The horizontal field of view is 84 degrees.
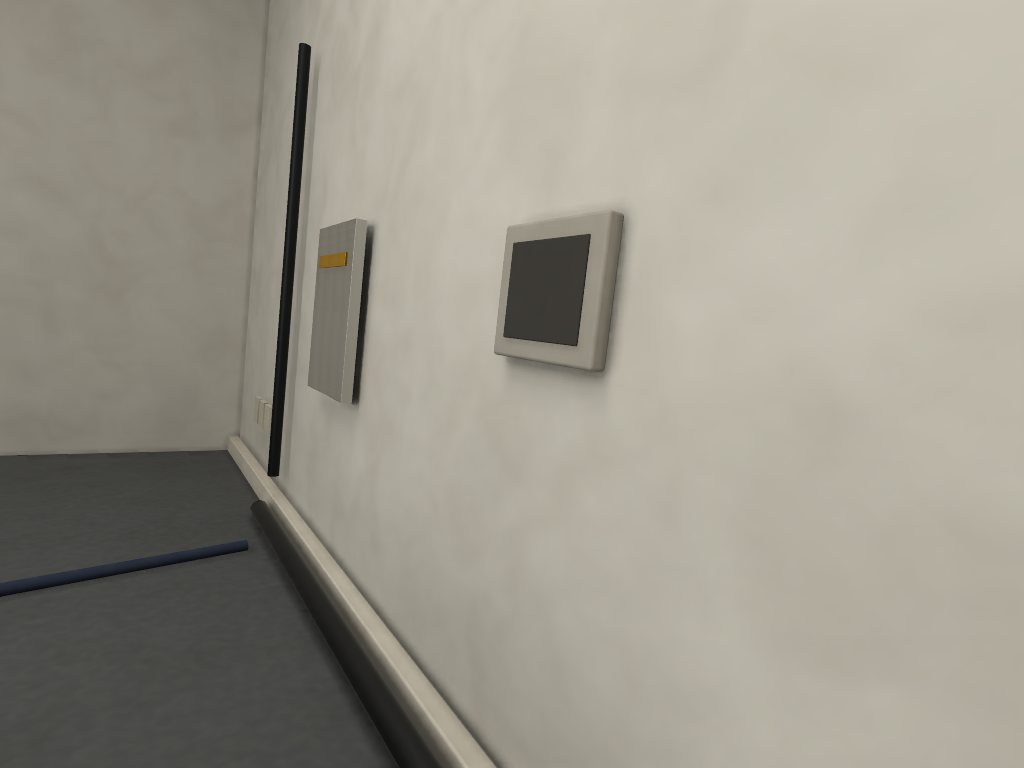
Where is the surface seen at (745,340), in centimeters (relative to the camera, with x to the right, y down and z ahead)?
(40.5, -7.5, 98.1)

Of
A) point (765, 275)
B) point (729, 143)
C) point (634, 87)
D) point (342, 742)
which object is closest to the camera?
point (765, 275)

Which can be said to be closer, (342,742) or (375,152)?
(342,742)

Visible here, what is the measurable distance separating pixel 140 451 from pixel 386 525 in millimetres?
3403

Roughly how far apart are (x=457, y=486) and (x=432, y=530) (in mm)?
234

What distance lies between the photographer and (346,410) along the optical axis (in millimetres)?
2675

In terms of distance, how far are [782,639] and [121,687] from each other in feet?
6.687

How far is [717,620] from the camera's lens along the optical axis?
3.296ft

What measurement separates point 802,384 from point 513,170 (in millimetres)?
1029

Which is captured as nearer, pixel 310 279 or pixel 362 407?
pixel 362 407

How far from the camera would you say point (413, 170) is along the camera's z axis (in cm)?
215.4

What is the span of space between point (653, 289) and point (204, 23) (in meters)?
4.949

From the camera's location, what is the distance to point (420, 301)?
2.058 metres

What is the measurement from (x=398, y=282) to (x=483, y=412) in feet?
2.696

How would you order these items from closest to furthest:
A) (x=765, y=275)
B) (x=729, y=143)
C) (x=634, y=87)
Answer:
(x=765, y=275), (x=729, y=143), (x=634, y=87)

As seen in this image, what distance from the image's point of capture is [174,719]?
173.6cm

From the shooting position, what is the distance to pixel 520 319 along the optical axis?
1446 millimetres

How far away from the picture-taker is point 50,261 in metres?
4.077

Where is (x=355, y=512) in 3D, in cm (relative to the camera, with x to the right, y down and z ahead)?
(-69.8, 57.3, 252.2)

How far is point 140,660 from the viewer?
199.5cm

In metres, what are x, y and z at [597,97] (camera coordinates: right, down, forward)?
(0.199, -0.668, 1.318)

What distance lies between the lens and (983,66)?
0.722 m

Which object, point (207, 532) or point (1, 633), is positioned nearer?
point (1, 633)
